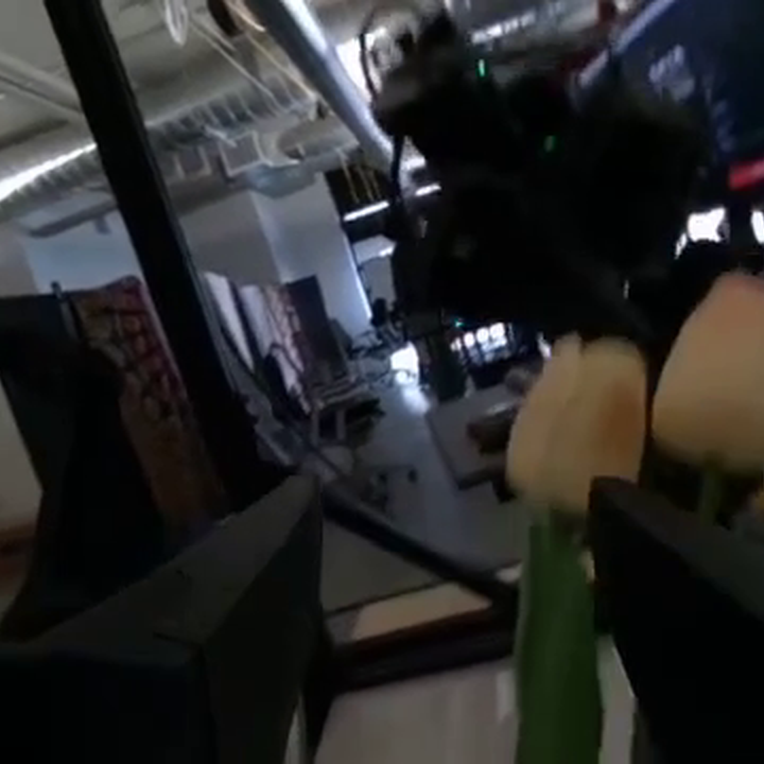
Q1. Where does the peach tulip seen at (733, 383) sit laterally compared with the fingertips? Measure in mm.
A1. 65 to the right

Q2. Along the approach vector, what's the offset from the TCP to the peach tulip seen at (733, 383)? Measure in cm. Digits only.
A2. 4.7

